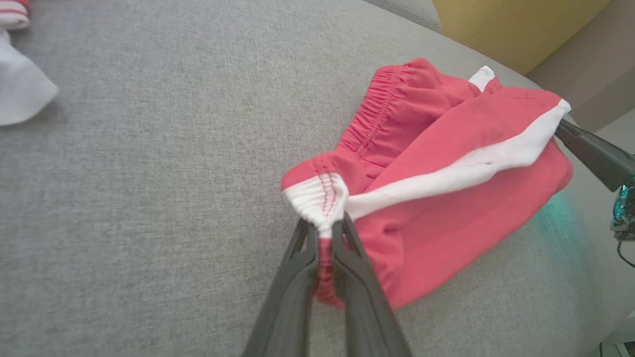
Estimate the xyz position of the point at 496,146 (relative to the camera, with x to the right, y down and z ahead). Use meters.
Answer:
(0.121, -0.022, 0.180)

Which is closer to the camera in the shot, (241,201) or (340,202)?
(340,202)

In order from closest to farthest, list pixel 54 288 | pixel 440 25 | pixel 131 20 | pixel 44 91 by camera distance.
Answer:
pixel 54 288 < pixel 44 91 < pixel 131 20 < pixel 440 25

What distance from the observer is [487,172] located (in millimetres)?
145

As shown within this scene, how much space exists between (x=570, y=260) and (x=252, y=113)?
1.083 ft

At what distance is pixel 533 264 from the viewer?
0.727ft

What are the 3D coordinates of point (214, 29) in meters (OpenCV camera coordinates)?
(-0.071, -0.104, 0.194)

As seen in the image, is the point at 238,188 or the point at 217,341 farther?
the point at 238,188

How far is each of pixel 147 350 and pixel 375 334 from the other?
0.091 m

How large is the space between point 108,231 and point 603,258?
47.1cm

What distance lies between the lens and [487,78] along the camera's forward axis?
30.9cm

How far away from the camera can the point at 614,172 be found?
21.3 cm

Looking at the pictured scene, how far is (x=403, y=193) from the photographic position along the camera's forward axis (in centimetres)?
11.9

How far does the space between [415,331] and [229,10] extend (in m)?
0.258

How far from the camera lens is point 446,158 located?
0.151m

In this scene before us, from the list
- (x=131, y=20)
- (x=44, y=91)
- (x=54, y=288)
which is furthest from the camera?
(x=131, y=20)

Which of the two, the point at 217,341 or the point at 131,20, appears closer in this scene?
the point at 217,341

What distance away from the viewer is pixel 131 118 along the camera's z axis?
0.439 feet

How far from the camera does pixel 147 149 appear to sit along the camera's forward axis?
13.0 centimetres

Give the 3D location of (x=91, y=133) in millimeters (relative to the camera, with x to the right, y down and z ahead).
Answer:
(-102, -20, 123)

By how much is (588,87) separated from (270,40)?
87.6cm

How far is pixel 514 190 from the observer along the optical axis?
0.607 ft

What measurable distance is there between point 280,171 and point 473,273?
6.00 inches
